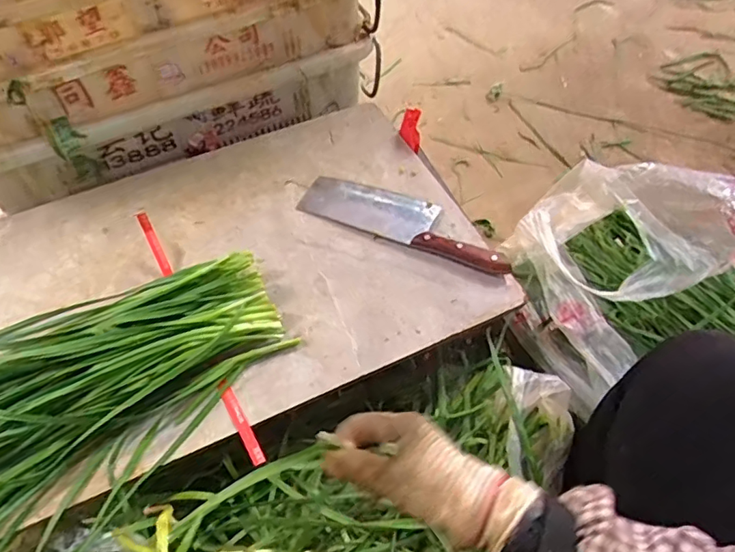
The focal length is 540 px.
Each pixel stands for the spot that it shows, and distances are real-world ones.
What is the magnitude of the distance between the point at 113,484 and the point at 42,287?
0.286 meters

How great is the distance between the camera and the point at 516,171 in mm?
1271

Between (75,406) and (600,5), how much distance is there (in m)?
2.014

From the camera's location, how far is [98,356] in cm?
53.5

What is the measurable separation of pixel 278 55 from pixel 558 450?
69.1cm

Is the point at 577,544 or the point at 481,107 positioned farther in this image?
the point at 481,107

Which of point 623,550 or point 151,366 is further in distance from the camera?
point 151,366

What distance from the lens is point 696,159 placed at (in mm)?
1381

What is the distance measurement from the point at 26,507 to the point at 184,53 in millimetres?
599

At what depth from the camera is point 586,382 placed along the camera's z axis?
26.58 inches

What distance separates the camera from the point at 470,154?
4.304ft

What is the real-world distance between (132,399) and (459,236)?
43.3 cm

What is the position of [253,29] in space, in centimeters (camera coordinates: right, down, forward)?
(-16.7, -36.1, 78.5)

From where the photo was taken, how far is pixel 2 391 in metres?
0.523

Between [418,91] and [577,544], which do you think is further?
[418,91]

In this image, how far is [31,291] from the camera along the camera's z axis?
2.161 feet

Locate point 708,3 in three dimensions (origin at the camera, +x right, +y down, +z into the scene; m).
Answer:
(1.408, -1.126, 2.215)

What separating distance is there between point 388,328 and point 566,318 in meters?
0.248

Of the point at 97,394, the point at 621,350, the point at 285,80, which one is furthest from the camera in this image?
the point at 285,80

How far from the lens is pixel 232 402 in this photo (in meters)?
0.564

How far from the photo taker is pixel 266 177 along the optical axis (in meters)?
0.774

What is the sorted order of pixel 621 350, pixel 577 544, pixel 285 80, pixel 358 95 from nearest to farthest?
pixel 577 544, pixel 621 350, pixel 285 80, pixel 358 95

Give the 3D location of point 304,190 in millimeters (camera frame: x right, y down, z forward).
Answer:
(-87, -118, 746)
